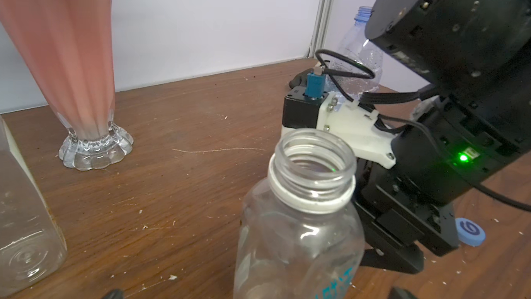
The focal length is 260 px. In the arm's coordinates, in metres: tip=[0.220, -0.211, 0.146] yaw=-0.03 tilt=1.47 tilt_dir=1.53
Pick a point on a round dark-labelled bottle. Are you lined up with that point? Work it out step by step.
Round dark-labelled bottle: at (298, 236)
Spot straight below the gripper: below the image
Error right in the image ≈ 0.022 m
Error up in the image ≈ 0.030 m
Image right, in the arm's axes = (cos(yaw), sin(yaw)) = (cos(-0.03), sin(-0.03)) = (1.000, -0.030)
Image up, in the arm's axes = (-sin(yaw), cos(yaw)) = (0.030, 1.000)
Move = error right × image right + error up × image up = 0.022 × (1.000, -0.030) + 0.030 × (0.030, 1.000) = (0.023, 0.029) m
New position = tip + move = (0.220, -0.211) + (0.023, 0.029) = (0.243, -0.182) m
Distance to move = √(0.023² + 0.029²) = 0.037 m
Lined up (within 0.02 m)? 0.037 ≥ 0.02, so no
